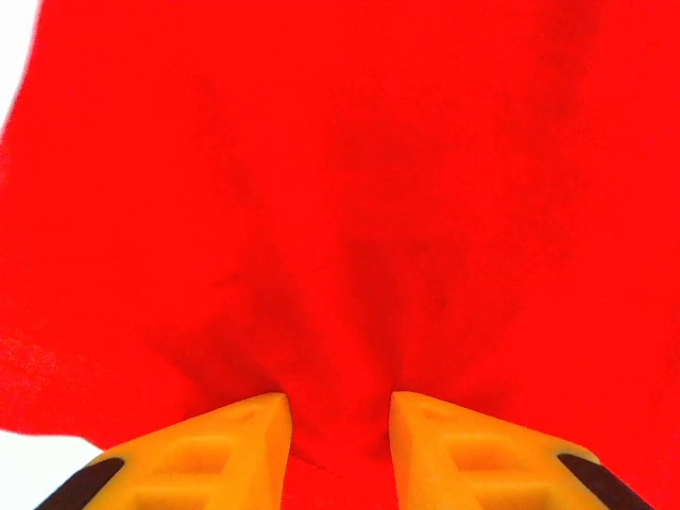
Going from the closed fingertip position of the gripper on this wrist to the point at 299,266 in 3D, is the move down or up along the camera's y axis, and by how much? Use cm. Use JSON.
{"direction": "up", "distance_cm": 3.3}

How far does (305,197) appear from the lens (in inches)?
3.16

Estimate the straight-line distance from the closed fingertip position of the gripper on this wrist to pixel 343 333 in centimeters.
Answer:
2.0

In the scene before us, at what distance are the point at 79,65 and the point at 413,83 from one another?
0.190 feet

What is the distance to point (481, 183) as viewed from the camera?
8.0 centimetres

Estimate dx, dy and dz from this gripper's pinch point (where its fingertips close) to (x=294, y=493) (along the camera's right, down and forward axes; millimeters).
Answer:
(-11, 26, 14)

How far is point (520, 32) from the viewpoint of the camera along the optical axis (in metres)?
0.072

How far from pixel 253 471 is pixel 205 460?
0.58 inches

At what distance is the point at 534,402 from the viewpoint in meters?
0.095

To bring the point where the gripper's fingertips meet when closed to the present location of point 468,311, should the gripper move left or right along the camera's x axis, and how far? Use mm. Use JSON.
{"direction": "right", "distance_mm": 27}

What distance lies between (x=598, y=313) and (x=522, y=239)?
2.5 centimetres

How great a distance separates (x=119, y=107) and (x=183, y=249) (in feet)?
0.092

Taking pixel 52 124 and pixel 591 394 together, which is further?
pixel 591 394

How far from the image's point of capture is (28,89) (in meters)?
0.070

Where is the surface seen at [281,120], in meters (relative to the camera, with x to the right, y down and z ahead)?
(-0.010, -0.025, 0.076)

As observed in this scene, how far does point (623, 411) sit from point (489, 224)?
5.6 cm

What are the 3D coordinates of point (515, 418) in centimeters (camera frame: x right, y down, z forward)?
(4.2, 3.8, 9.6)

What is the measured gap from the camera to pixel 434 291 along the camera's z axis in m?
0.086

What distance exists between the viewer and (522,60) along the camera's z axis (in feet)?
0.241

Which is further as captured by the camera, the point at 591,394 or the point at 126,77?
the point at 591,394

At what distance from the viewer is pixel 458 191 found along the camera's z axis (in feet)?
0.265

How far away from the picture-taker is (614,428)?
9.6 centimetres

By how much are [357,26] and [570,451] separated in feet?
0.254

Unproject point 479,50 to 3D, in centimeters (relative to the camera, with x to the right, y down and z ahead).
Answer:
(2.6, -3.6, 7.3)
